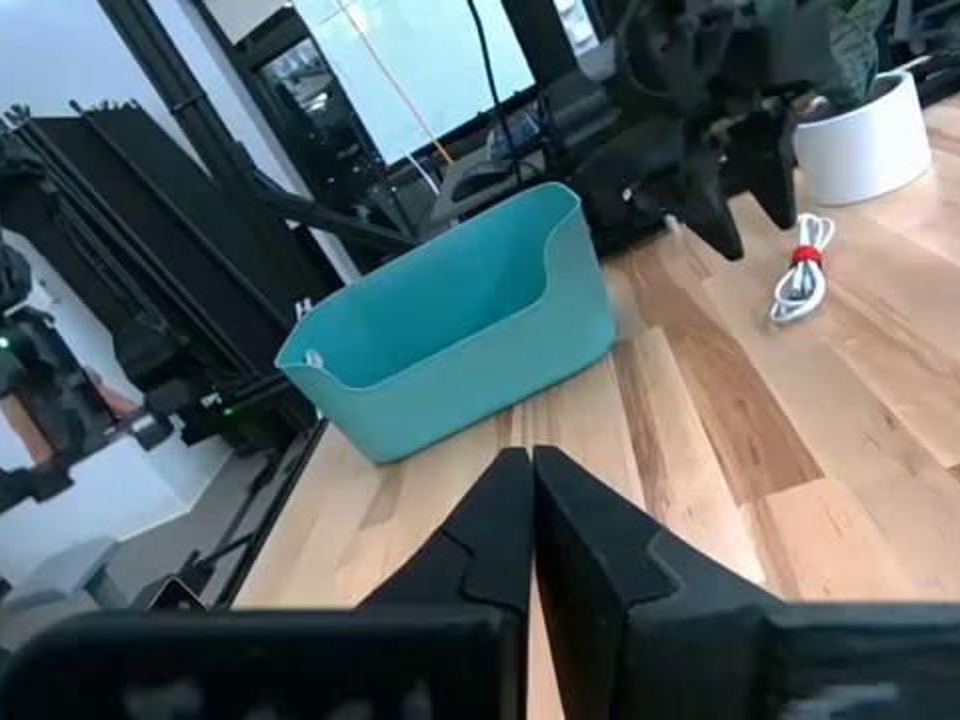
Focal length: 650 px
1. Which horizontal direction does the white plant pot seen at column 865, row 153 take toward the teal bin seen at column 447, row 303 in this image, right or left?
left
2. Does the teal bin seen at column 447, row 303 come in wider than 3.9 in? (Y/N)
Y
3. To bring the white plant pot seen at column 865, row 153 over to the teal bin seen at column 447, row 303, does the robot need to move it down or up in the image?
down
